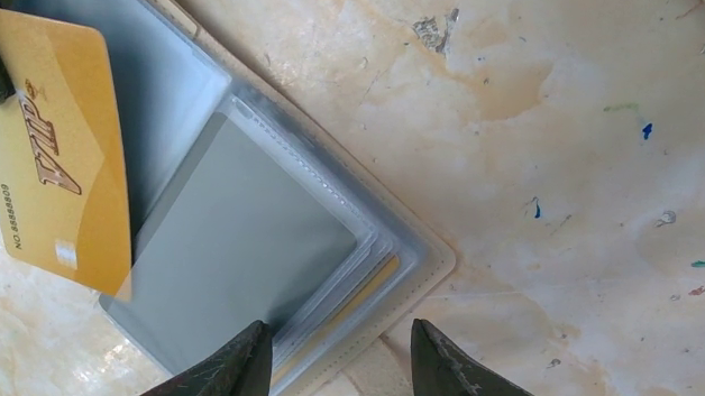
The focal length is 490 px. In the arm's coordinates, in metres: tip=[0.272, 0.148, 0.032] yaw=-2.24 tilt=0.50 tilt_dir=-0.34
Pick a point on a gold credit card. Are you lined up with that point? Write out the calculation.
Gold credit card: pixel (47, 136)
Where the gripper would land: (341, 329)
Gap right in the image ≈ -0.086 m
Gap up in the image ≈ 0.056 m
Image right, in the arm's axes = (cos(yaw), sin(yaw)) = (cos(-2.24), sin(-2.24)) = (-0.620, -0.784)
Image up, in the arm's axes = (-sin(yaw), cos(yaw)) = (0.784, -0.620)
Move = gap right · image right + gap up · image up = -0.086 · (-0.620, -0.784) + 0.056 · (0.784, -0.620) = (0.097, 0.033) m
Target = tip + move = (0.272, 0.148) + (0.097, 0.033) = (0.369, 0.181) m
Distance to move = √(0.097² + 0.033²) = 0.102 m
Lined up (within 0.02 m)? 0.102 ≥ 0.02, so no
